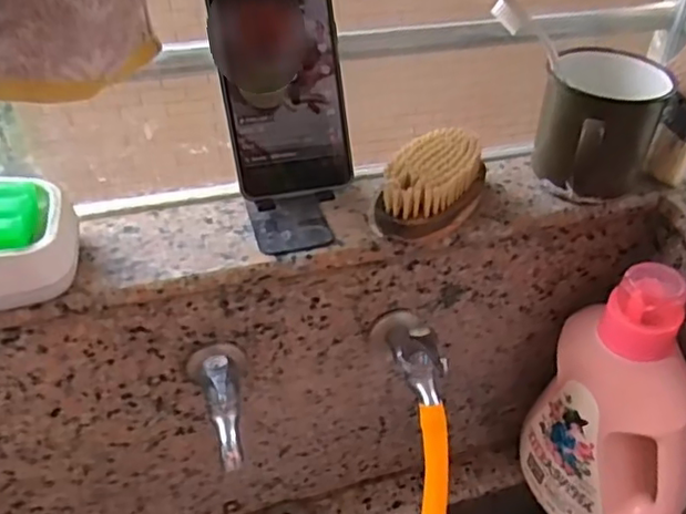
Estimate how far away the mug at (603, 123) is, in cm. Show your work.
Edge pixels: (603, 48), (603, 199)
Actual size across the view ~ 12.1 cm
Size in the image = 199 - 48 = 151 px
Focal length ~ 650 px
Distance from the camera = focal length * actual size / size in the image = 650 * 12.1 / 151 = 52.1 cm
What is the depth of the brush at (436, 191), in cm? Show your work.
Edge pixels: (381, 185), (484, 185)
Actual size across the view ~ 7.8 cm
Size in the image = 484 - 381 = 103 px
Distance from the camera = focal length * actual size / size in the image = 650 * 7.8 / 103 = 49.2 cm
